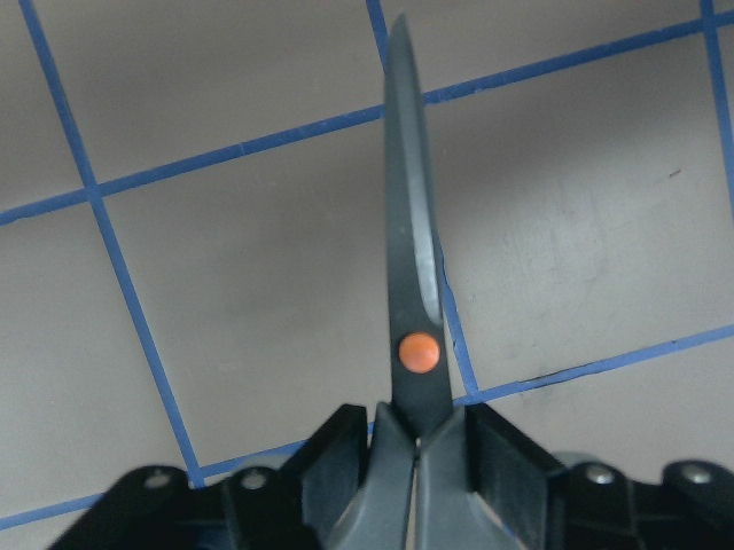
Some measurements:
Input: The dark blade length? Roughly is fine.
Output: 10 centimeters or so.
Input: How wide does the dark blade measure? Roughly is fine.
Output: I'd estimate 1 centimeter.
